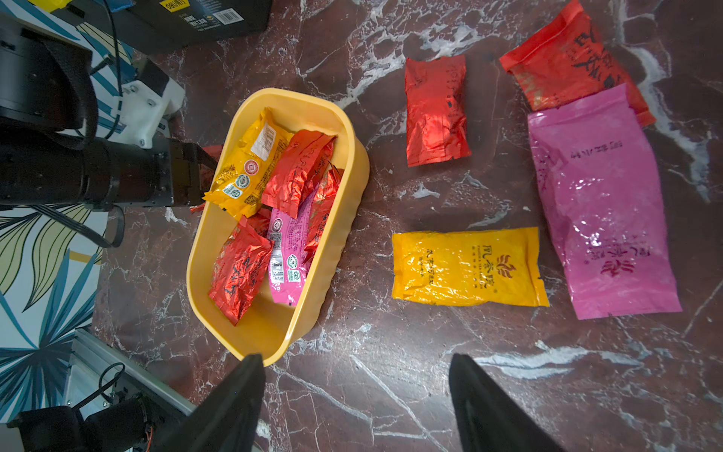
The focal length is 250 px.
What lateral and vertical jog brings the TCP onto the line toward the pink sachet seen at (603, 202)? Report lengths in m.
right by 0.157 metres, up by 0.026 metres
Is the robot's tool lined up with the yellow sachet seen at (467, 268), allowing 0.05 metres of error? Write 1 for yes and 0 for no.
0
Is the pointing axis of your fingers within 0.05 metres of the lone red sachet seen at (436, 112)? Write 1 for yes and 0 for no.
0
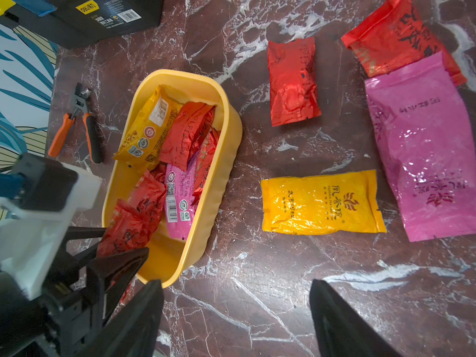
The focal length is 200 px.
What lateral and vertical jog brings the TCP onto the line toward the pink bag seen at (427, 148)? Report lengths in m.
right by 0.153 metres, up by 0.035 metres
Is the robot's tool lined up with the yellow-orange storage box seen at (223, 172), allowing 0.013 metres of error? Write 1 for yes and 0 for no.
0
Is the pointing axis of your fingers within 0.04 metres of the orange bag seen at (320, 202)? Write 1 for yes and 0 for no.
0
